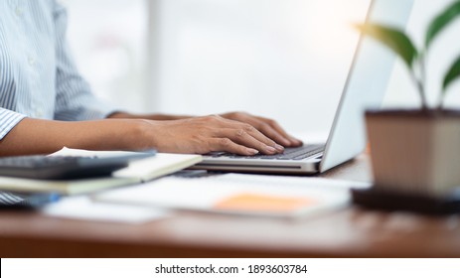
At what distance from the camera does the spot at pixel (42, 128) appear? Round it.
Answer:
47 inches.
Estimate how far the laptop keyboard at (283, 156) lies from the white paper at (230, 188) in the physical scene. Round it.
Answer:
9 inches.
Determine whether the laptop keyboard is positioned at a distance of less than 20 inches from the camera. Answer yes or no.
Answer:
No.
